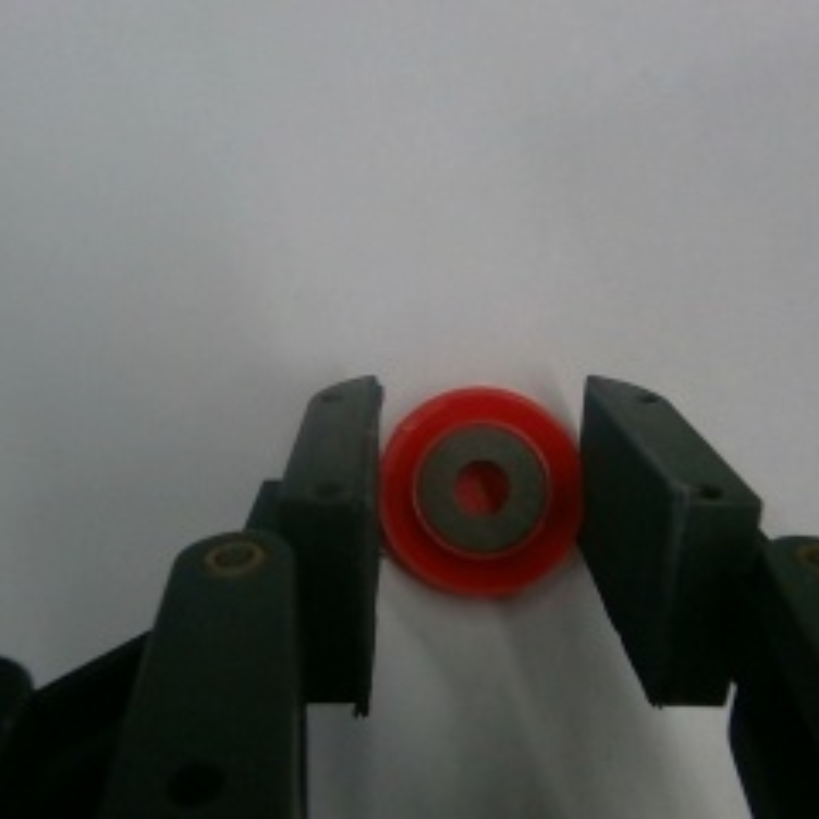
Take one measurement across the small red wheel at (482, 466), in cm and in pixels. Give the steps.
Real size: about 2.8 cm
Edges: (482, 390), (482, 595)
Size in the image = 595 - 390 = 205 px
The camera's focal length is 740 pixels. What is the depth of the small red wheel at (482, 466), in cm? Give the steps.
Depth = focal length * real size / size in the image = 740 * 2.8 / 205 = 10.1 cm
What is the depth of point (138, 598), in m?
0.108
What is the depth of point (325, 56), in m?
0.133
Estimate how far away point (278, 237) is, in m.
0.124
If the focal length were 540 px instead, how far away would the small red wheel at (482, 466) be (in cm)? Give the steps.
Depth = focal length * real size / size in the image = 540 * 2.8 / 205 = 7.4 cm
